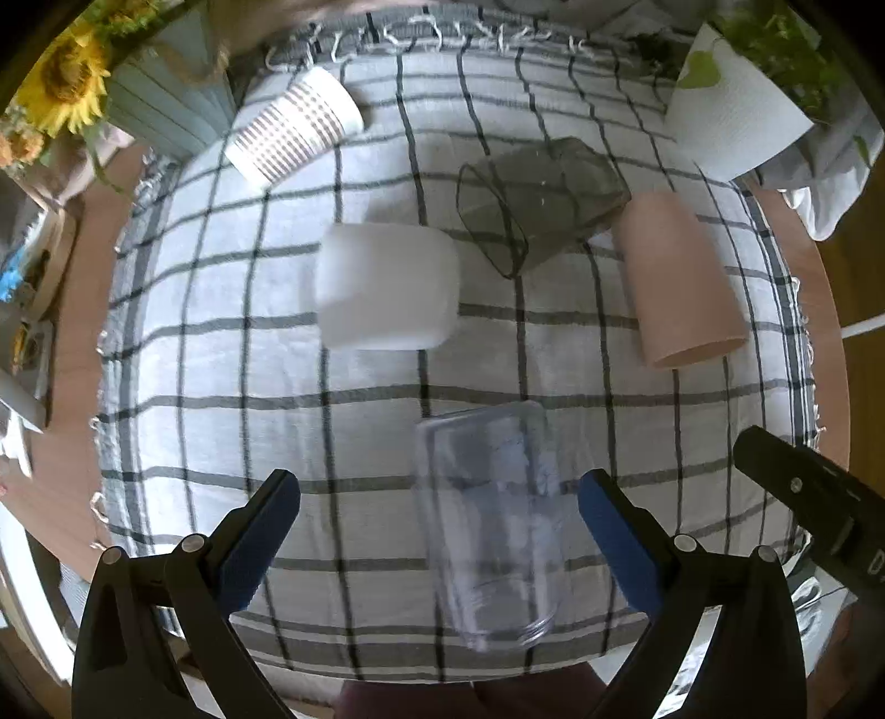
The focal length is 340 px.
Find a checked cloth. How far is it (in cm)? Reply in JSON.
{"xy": [222, 387], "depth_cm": 19.8}
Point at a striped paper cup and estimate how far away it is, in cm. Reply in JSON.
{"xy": [293, 133], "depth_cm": 17.7}
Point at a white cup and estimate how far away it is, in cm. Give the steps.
Pixel: (388, 288)
Opposite edges: (313, 285), (460, 287)
Span in the image = √((460 - 313)² + (287 - 285)²) = 147 px
Physical span ≈ 6.6 cm
Distance = focal length · physical span / span in the image = 340 · 6.6 / 147 = 15.3 cm
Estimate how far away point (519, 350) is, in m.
0.201
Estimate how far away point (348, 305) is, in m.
0.144
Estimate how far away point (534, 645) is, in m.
0.173
